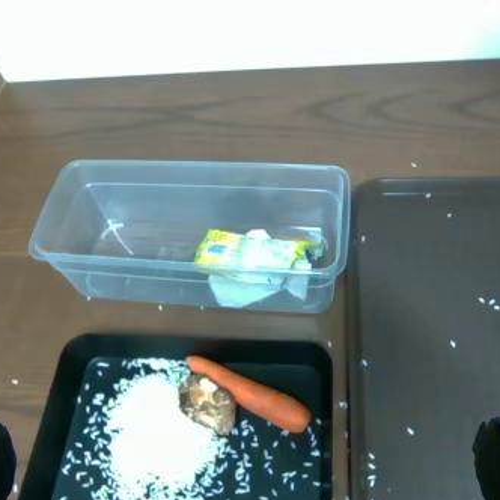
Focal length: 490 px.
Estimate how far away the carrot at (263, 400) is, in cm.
48.3
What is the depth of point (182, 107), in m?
0.731
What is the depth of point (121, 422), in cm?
48.3
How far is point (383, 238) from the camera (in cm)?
56.1
